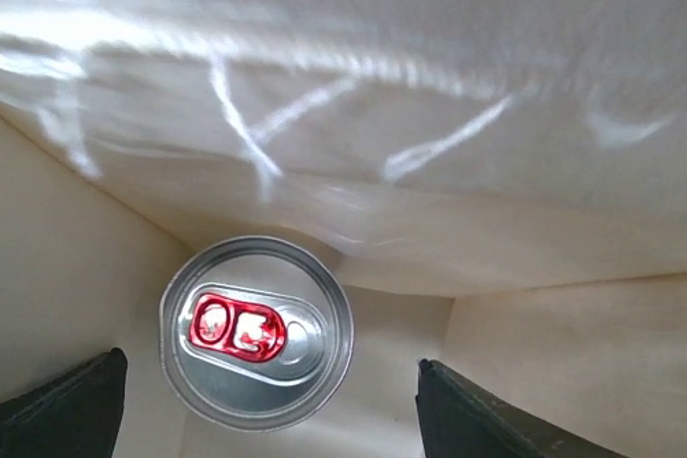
Operator: depth of the silver beverage can
1: 2.5 inches 2: 5.4 inches
Robot: 2: 5.4 inches
